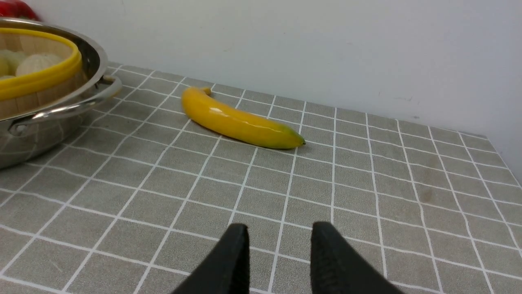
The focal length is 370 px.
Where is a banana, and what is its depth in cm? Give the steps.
Location: (240, 120)
Opposite edges: (182, 95), (292, 149)
Span in the image = sqrt((292 - 182)**2 + (149 - 95)**2) = 123 px
Real span ~ 16.8 cm
Distance from the camera = focal length * real span / span in the image = 370 * 16.8 / 123 = 50.5 cm
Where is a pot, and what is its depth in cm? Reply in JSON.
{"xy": [49, 123], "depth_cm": 36.2}
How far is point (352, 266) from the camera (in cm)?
8.7
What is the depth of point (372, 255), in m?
0.34
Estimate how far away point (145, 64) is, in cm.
62.0
